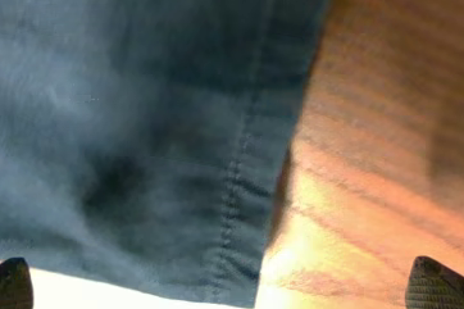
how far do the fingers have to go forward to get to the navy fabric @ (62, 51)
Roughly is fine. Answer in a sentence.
Looking down the gripper's axis, the fingertips are behind the navy fabric @ (62, 51) by 5 centimeters.
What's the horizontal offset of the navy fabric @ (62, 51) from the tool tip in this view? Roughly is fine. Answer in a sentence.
Centering the tool tip on the navy fabric @ (62, 51) calls for a sideways translation of 4 centimeters to the left.
